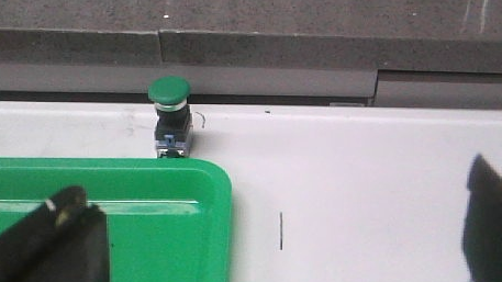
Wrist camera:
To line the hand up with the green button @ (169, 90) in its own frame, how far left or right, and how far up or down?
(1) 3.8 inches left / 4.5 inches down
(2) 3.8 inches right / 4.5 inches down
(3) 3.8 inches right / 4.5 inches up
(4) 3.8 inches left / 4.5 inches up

1

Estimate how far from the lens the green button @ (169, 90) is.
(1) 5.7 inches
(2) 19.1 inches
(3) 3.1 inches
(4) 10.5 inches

2

